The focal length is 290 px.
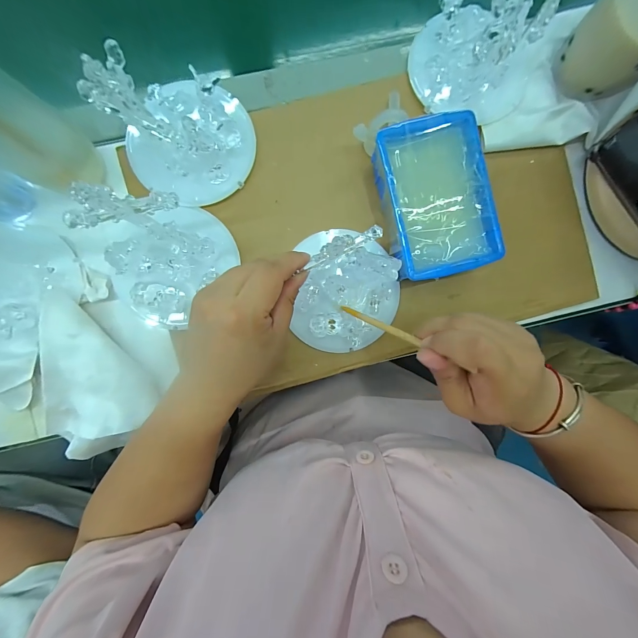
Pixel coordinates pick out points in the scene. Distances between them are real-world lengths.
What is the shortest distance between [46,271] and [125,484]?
0.216 metres

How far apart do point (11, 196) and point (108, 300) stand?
0.409 ft

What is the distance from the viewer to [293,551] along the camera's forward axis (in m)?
0.179

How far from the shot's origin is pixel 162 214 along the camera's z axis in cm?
28.3

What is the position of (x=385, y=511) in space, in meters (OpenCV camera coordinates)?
(0.046, 0.133, 0.200)

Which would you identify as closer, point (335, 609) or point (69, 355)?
point (335, 609)

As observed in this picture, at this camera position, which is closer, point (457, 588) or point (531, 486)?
point (457, 588)

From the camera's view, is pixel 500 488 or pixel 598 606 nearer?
pixel 598 606

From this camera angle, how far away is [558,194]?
0.325m

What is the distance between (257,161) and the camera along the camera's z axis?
309 millimetres

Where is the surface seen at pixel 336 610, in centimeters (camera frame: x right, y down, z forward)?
(1.0, 15.9, 15.9)

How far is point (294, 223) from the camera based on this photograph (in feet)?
1.043

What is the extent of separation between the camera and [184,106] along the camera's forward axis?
0.300 meters

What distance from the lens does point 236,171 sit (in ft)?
0.992

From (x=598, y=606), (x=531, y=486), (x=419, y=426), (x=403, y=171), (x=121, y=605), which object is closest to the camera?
(x=598, y=606)

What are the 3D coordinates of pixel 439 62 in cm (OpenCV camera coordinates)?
(13.0, -27.5, 30.6)

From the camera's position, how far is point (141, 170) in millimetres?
296

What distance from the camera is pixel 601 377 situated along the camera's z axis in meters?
0.565

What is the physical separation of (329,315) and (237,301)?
13.6 cm

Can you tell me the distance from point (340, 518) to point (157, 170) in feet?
1.163

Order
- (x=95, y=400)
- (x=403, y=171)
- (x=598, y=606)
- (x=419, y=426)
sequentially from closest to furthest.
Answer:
(x=598, y=606) < (x=403, y=171) < (x=95, y=400) < (x=419, y=426)

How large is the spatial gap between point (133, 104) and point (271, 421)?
0.369m

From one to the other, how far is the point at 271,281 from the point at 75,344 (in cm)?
22.8
